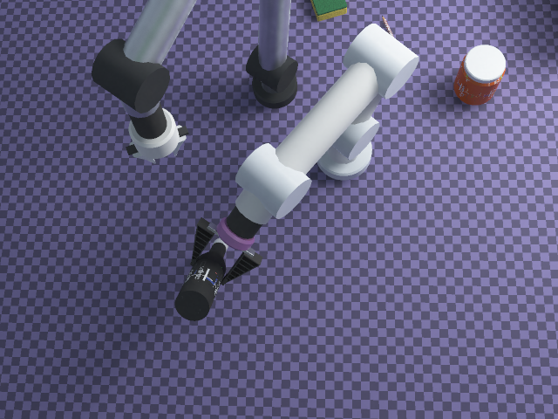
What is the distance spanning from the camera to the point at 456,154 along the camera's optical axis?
4.668 ft

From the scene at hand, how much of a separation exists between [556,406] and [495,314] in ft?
0.64

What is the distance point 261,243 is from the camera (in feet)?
4.59

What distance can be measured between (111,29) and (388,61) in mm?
728

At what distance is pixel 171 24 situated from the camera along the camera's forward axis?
3.027ft

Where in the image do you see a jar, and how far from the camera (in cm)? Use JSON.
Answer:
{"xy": [479, 74], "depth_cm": 134.6}

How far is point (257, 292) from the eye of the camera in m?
1.37

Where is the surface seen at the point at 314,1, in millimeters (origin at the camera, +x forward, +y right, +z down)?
(1512, 78, -460)

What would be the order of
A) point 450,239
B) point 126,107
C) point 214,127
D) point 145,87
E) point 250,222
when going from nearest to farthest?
point 145,87 < point 126,107 < point 250,222 < point 450,239 < point 214,127

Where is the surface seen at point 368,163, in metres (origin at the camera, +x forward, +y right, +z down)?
(1.408, 0.184, -0.094)

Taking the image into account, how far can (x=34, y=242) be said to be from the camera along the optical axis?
1.43 m

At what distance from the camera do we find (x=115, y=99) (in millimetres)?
1513

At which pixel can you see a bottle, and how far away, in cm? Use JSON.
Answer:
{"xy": [202, 284], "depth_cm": 116.9}

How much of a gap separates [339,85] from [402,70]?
4.21 inches

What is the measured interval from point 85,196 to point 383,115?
65.8cm

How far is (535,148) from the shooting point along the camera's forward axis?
4.641 feet

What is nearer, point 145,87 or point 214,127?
point 145,87

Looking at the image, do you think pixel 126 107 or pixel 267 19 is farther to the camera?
pixel 267 19

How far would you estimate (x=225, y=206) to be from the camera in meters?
1.43
